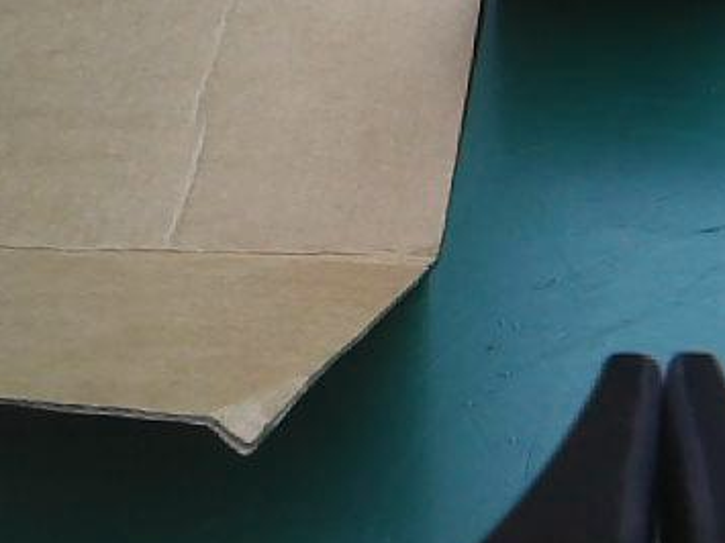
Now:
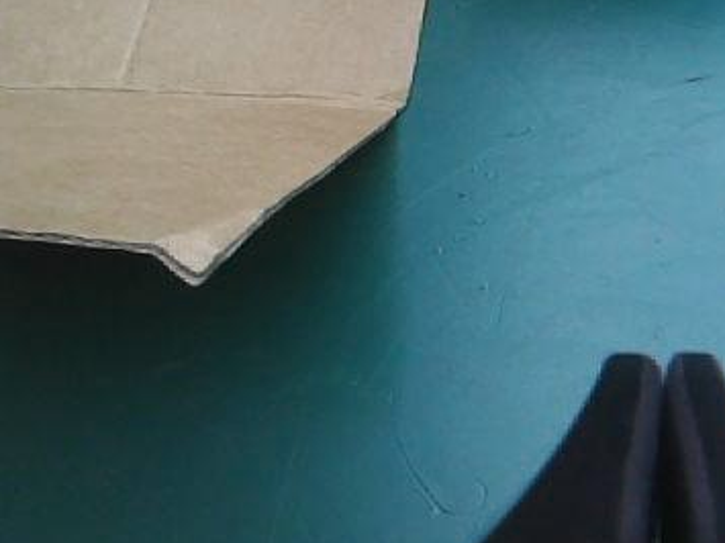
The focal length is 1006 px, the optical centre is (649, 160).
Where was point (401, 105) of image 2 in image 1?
[432, 260]
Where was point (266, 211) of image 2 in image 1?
[311, 377]
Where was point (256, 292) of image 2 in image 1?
[293, 448]
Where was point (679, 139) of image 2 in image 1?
[697, 289]
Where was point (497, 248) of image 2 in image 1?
[524, 399]
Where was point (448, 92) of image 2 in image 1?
[477, 247]
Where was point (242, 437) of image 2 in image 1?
out of view
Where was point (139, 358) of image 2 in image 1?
[180, 515]
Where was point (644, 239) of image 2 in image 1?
hidden
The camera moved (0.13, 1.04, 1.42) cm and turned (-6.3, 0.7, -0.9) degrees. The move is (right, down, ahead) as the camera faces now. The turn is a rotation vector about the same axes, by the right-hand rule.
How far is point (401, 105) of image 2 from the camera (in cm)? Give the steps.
Same point in image 1: (432, 260)
Lens distortion: small
Corrected for the turn = (432, 260) rotated by (6.3, -0.7, 0.9) degrees = (419, 146)
Disparity in y = 146 - 105 = 41 px
Pixels from centre = 146 - 160 = -14 px
Depth = (focal length * move down - pixels from centre * move ahead) / disparity = (1006 * 1.04 - (-14) * 1.42) / 41 = (1046.24 - (-19.88)) / 41 = 1066.12 / 41 = 26.0 cm
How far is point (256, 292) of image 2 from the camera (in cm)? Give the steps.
Same point in image 1: (293, 448)
Lens distortion: small
Corrected for the turn = (293, 448) rotated by (6.3, -0.7, 0.9) degrees = (284, 327)
Disparity in y = 327 - 292 = 35 px
Pixels from centre = 327 - 160 = 167 px
Depth = (focal length * move down - pixels from centre * move ahead) / disparity = (1006 * 1.04 - 167 * 1.42) / 35 = (1046.24 - 237.14) / 35 = 809.1 / 35 = 23.1 cm
